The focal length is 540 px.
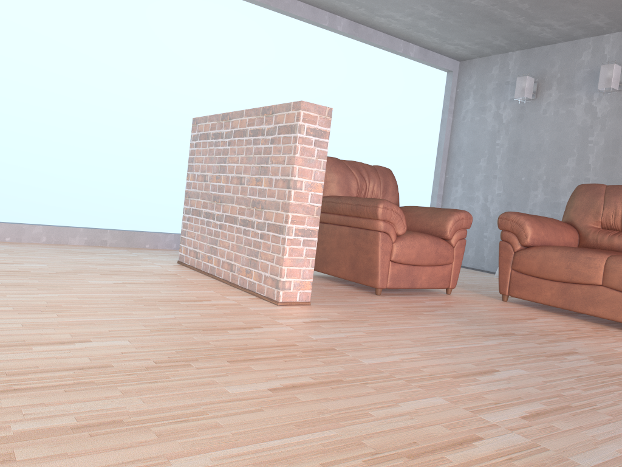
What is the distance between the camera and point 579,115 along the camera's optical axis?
531 centimetres

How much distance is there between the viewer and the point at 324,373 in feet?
5.75

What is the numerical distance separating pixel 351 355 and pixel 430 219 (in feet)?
7.03

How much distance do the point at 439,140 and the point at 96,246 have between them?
423cm

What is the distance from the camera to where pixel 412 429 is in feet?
4.53

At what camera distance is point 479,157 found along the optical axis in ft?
20.5

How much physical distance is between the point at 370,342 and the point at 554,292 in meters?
1.92

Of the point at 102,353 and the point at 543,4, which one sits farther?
the point at 543,4

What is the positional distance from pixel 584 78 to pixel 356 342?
4.43 metres

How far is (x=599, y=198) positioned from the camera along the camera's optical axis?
13.5ft

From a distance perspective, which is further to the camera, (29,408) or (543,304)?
(543,304)

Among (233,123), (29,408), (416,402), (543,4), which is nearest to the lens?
(29,408)

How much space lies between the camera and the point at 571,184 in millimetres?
5335

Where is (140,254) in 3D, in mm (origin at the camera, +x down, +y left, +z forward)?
(163, 1322, 4180)

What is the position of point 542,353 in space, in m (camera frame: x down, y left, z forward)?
(0.53, -1.03, 2.40)

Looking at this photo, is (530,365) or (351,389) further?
(530,365)

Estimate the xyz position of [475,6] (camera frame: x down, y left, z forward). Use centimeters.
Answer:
(-204, -148, 486)

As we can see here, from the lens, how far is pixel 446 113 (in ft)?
21.6

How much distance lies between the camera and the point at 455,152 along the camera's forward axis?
6547 mm

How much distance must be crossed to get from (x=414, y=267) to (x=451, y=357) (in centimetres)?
153

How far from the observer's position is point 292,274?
9.25ft

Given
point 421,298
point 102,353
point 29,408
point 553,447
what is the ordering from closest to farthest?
point 29,408 → point 553,447 → point 102,353 → point 421,298

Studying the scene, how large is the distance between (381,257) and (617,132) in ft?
10.0
